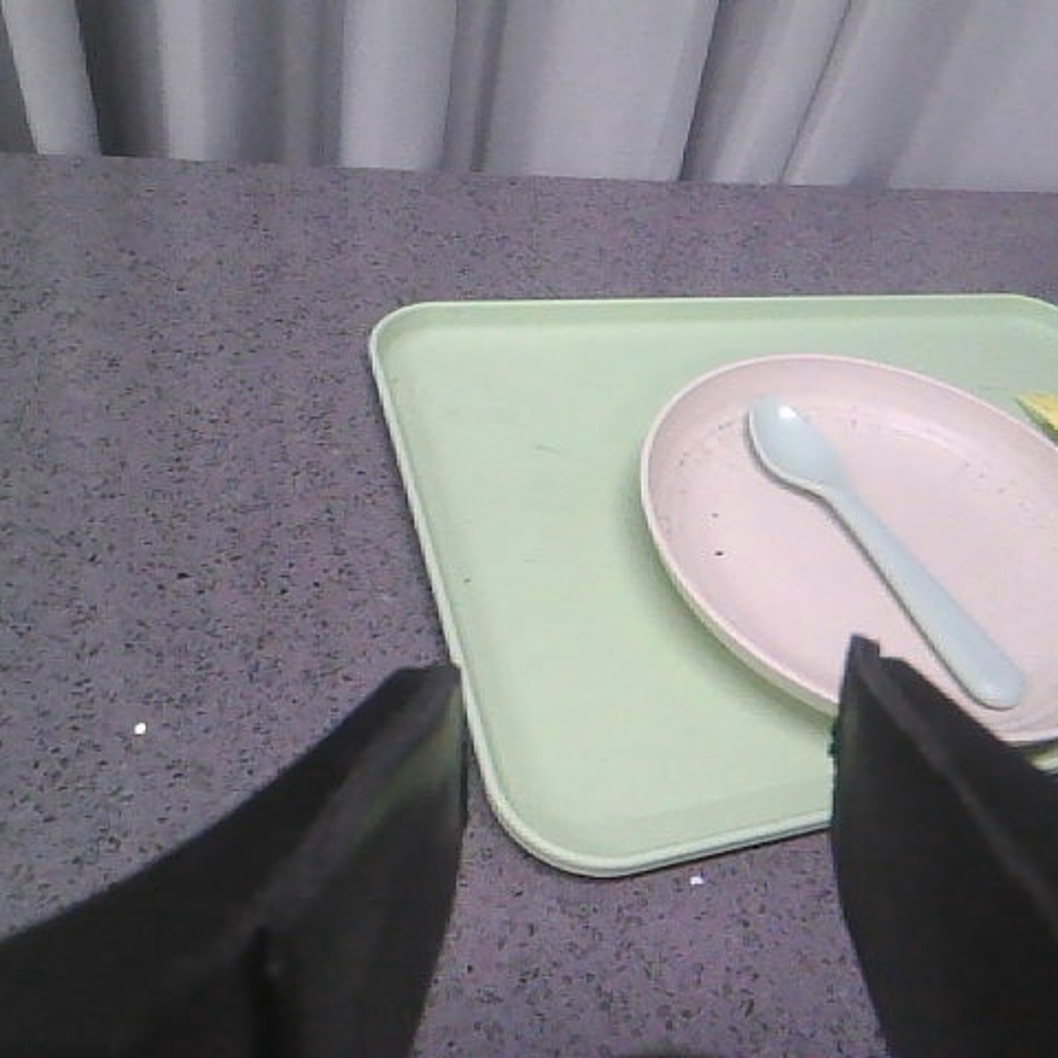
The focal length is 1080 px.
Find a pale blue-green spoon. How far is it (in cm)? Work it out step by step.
Position in the image: (880, 552)
Endpoints: (751, 404), (1018, 701)
Apparent size = √((1018 − 751)² + (701 − 404)²) = 399 px
True size ≈ 15.9 cm
Depth = focal length × true size ÷ apparent size = 1080 × 15.9 ÷ 399 = 43.0 cm
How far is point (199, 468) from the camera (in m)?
0.386
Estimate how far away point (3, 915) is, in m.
0.264
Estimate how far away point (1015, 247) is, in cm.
67.1
